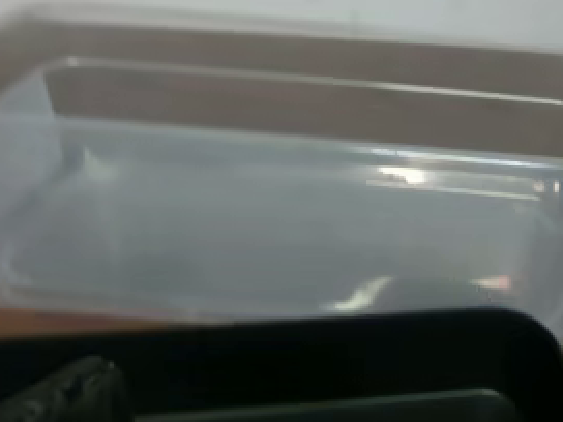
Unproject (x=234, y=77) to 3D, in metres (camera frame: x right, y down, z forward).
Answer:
(-0.024, -0.074, 0.384)

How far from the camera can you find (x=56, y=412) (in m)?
0.09

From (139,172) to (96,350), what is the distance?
0.07m

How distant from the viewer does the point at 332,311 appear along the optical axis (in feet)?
1.08

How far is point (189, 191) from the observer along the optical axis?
297 mm

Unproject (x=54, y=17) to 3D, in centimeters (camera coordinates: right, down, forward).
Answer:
(-11.6, -10.3, 38.1)

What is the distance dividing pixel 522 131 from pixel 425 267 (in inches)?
4.44

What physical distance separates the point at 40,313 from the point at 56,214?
0.188ft

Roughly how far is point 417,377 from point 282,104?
0.17 metres

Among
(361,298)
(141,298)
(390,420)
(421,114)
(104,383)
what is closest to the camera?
(104,383)

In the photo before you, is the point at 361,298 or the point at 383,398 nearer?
the point at 383,398

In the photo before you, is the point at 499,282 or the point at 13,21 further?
the point at 13,21

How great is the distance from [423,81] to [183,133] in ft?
0.49

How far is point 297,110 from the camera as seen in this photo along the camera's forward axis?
15.28 inches

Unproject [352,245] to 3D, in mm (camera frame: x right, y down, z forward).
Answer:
(32, 15, 300)

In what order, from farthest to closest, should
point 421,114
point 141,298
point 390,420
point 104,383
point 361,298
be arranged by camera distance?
point 421,114, point 141,298, point 361,298, point 390,420, point 104,383

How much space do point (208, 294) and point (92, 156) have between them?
87 millimetres

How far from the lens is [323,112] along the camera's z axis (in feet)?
1.26

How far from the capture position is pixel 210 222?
307 mm

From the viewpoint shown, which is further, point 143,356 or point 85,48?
point 85,48

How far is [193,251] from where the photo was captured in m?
0.32

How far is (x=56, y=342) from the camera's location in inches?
11.07

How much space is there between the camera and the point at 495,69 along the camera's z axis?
34.6 cm
